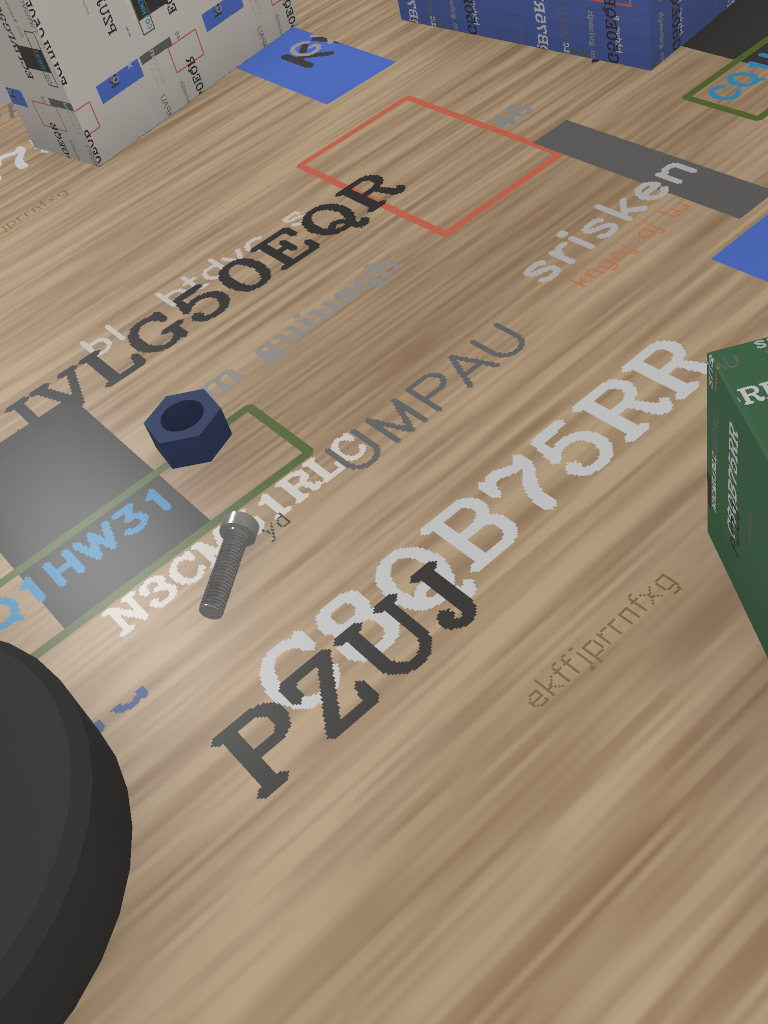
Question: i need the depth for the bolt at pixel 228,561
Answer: 35.3 centimetres.

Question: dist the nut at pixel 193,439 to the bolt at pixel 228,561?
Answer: 6.0 centimetres.

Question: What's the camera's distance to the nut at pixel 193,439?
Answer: 39.2 centimetres.

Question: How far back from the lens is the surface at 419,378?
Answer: 40.7 centimetres.

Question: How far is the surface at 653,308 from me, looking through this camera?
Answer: 40.5 centimetres.

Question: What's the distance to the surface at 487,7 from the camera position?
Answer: 56.4 centimetres.

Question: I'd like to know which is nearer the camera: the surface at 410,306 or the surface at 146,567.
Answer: The surface at 146,567.

